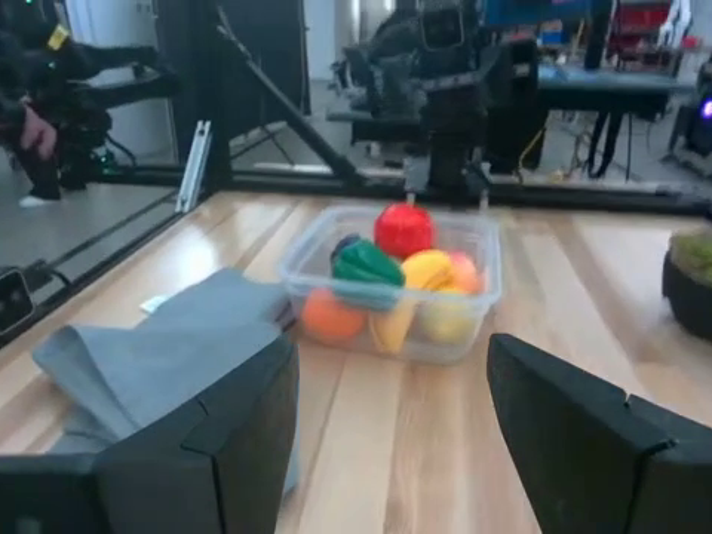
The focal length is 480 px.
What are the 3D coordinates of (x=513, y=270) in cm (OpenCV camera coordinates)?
(17.1, 0.4, 52.6)

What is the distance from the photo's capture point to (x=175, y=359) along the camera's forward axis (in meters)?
0.317

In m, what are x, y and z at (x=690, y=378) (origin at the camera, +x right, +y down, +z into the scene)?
(0.251, 0.084, 0.362)

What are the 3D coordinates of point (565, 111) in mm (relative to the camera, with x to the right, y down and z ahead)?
(464, -343, 1071)

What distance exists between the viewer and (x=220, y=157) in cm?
75.2

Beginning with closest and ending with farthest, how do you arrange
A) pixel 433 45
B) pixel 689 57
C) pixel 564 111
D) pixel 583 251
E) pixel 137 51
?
pixel 433 45, pixel 583 251, pixel 137 51, pixel 564 111, pixel 689 57

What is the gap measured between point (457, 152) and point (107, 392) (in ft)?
1.824

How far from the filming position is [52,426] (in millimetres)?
303

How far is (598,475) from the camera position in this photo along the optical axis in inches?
2.62

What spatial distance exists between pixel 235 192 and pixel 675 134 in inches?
201.06

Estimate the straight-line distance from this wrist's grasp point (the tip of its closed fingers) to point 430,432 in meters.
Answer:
0.222

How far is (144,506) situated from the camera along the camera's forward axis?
4.2 cm

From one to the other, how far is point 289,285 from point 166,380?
0.345ft

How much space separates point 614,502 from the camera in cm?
6.4

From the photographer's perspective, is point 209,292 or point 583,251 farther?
point 583,251

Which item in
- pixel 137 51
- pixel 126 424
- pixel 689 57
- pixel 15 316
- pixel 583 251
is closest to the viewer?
pixel 126 424

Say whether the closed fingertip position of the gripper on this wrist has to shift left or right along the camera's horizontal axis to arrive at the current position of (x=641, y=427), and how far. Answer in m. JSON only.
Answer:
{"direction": "right", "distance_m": 0.029}

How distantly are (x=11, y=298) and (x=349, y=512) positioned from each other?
324 mm

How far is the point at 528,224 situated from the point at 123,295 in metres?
0.505

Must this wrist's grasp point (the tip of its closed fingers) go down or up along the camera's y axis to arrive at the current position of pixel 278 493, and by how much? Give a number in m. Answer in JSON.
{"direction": "down", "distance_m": 0.022}

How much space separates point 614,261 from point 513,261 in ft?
0.389

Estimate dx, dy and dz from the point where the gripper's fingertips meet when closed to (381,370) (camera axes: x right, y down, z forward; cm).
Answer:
(1.1, 5.9, 25.6)

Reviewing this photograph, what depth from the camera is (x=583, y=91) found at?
1038 mm

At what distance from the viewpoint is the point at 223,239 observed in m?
0.588

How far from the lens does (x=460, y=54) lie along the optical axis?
0.525 metres

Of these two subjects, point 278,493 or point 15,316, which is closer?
point 278,493

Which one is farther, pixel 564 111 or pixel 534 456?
pixel 564 111
